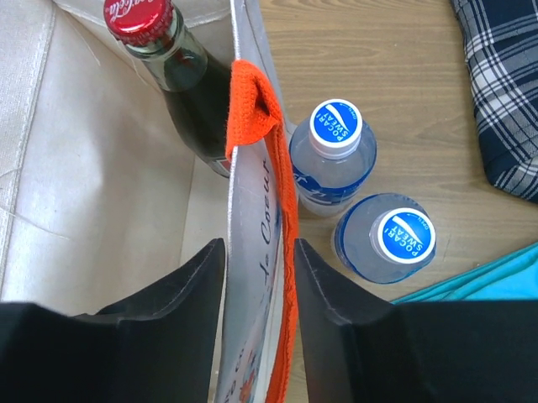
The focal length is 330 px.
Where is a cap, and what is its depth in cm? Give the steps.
Location: (137, 23)
Opposite edges: (106, 23), (170, 23)
Size in pixels = 170 - 106 = 64 px
Physical size ≈ 2.4 cm
Depth = focal length * physical size / size in pixels = 330 * 2.4 / 64 = 12.4 cm
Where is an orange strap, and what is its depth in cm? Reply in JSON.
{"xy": [256, 117], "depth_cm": 14.6}
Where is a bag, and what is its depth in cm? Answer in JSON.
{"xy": [109, 205], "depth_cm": 26.3}
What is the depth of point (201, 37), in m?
0.189
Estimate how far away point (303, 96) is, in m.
0.410
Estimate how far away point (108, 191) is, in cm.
25.7
